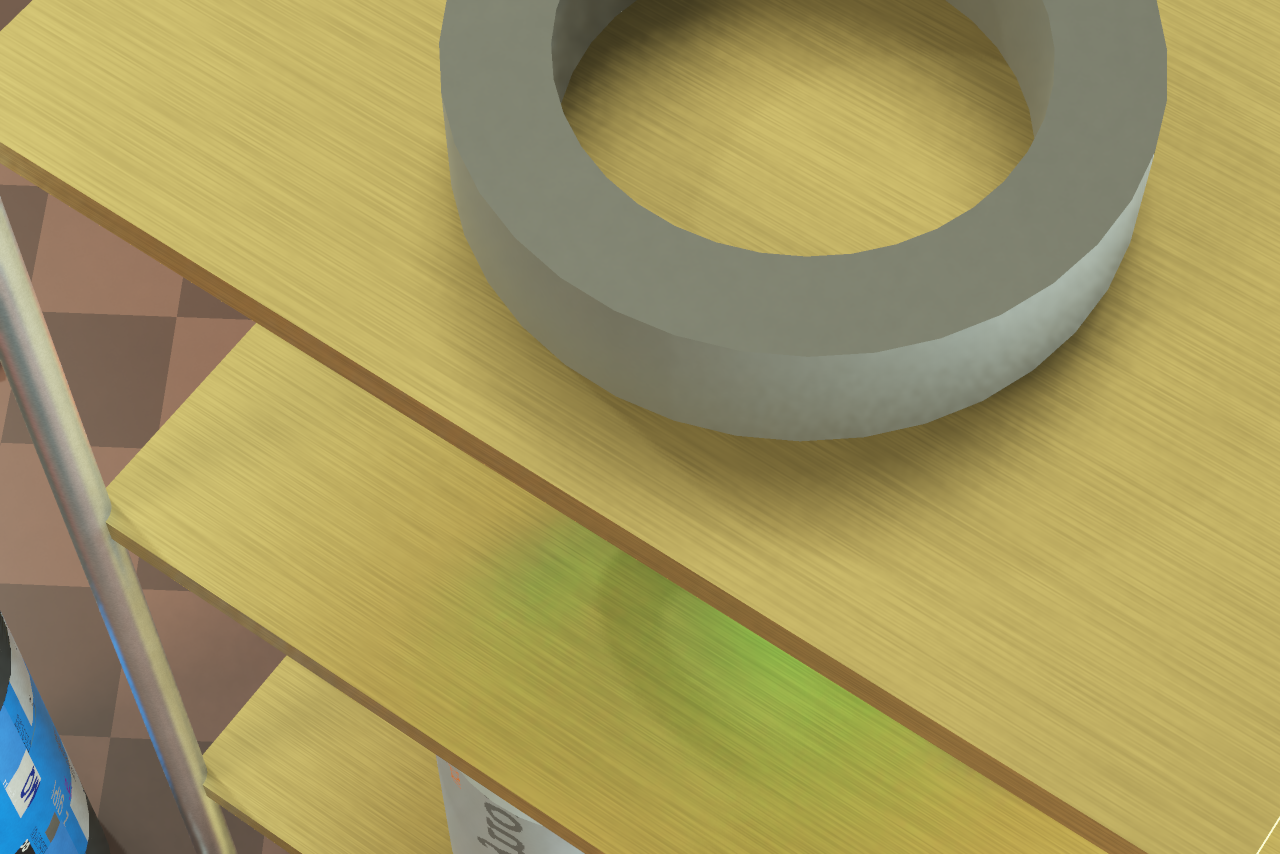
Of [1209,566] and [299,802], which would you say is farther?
[299,802]

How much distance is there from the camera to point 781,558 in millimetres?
394

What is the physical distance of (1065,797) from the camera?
0.38 metres

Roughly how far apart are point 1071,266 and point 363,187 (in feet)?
0.37

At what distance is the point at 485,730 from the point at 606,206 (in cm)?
16.5

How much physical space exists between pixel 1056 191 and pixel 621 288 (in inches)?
2.58

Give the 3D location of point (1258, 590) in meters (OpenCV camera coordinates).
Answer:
(0.089, 0.024, 0.391)

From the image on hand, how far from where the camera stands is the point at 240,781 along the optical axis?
67.5 centimetres

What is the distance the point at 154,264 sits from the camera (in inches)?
36.51

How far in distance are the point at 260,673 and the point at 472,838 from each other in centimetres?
25.5

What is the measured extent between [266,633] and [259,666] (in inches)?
12.28

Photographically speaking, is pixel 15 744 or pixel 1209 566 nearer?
pixel 1209 566

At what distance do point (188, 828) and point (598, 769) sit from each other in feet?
0.67

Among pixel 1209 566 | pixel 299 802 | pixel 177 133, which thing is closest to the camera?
pixel 1209 566

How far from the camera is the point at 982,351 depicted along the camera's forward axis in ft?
1.29

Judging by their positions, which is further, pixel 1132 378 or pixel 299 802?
pixel 299 802

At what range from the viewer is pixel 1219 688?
1.258ft

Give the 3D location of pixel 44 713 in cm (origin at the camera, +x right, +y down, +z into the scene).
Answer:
(-16.0, 7.7, 73.1)

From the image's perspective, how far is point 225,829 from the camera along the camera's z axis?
706mm

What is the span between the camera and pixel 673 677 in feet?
1.76

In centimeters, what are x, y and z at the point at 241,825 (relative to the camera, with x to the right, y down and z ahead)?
(-12.1, 12.1, 82.5)

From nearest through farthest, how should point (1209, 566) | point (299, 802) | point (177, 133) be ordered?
point (1209, 566), point (177, 133), point (299, 802)

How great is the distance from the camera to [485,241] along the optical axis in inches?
16.04
